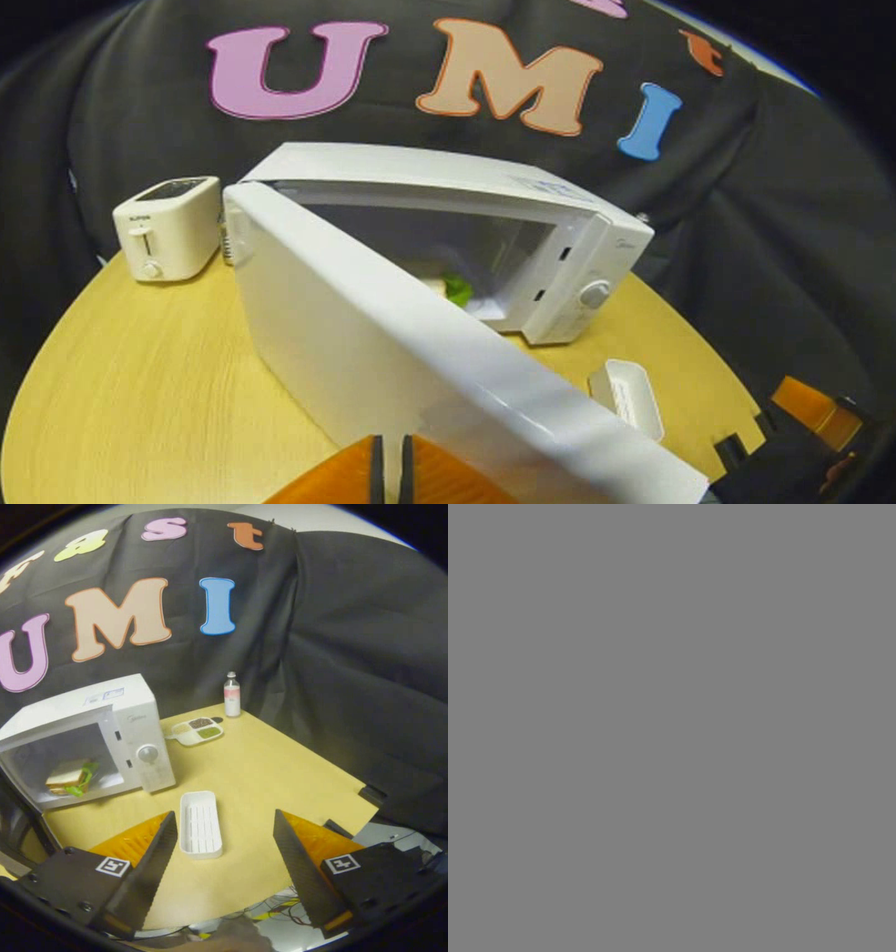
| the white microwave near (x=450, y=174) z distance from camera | 34 cm |
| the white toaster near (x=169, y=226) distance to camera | 39 cm |
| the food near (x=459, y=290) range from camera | 43 cm |
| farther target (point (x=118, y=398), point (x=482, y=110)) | Point (x=482, y=110) |
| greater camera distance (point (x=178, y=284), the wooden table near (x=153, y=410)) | Point (x=178, y=284) |
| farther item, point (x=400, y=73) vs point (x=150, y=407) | Point (x=400, y=73) |
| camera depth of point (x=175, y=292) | 42 cm |
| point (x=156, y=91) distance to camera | 44 cm |
